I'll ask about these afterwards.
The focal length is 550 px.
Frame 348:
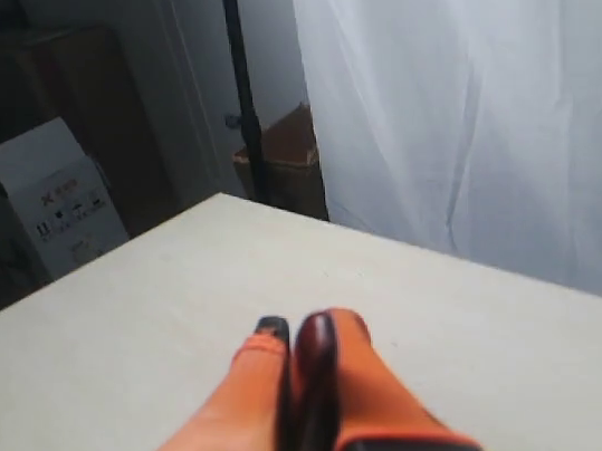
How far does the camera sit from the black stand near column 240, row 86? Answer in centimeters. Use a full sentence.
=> The estimated depth of the black stand near column 240, row 86 from the camera is 74.7cm.
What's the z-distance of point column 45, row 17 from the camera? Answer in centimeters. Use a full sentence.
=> Measured from the camera, point column 45, row 17 is 173.4cm away.
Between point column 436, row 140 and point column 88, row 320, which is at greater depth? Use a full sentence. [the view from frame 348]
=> As for point column 436, row 140 and point column 88, row 320, the farther away is point column 436, row 140.
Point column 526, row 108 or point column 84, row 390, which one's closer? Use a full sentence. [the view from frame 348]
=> Looking at point column 84, row 390 and point column 526, row 108, the camera sits closer to point column 84, row 390.
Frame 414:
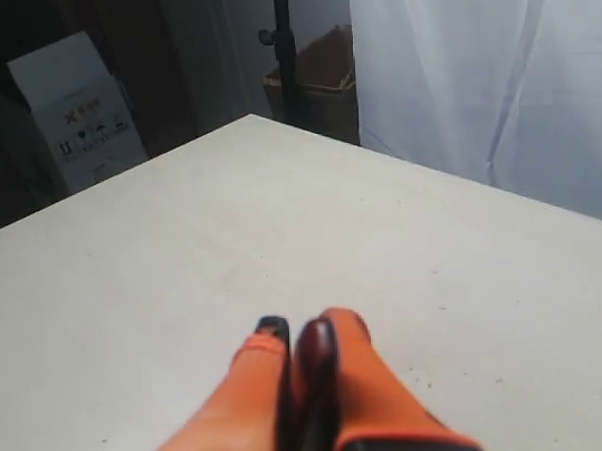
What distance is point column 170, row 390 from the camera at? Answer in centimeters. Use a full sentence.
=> The range from the camera to point column 170, row 390 is 33.6cm.
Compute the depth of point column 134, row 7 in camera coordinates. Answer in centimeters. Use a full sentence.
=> Point column 134, row 7 appears at a camera distance of 145.4cm.
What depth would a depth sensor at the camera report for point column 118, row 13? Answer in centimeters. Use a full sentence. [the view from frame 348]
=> The range from the camera to point column 118, row 13 is 144.5cm.
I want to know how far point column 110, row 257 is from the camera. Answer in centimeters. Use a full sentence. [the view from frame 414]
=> The z-distance from the camera to point column 110, row 257 is 46.6cm.
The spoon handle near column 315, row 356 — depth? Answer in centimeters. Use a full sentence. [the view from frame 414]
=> The spoon handle near column 315, row 356 appears at a camera distance of 9.9cm.
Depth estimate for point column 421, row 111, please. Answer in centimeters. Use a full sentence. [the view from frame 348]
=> Judging by eye, point column 421, row 111 is 59.5cm from the camera.
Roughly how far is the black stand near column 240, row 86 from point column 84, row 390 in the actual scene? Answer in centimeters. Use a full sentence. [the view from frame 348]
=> The distance of the black stand near column 240, row 86 from point column 84, row 390 is about 45.6cm.
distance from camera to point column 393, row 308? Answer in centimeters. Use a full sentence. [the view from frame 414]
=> The estimated depth of point column 393, row 308 from the camera is 36.7cm.
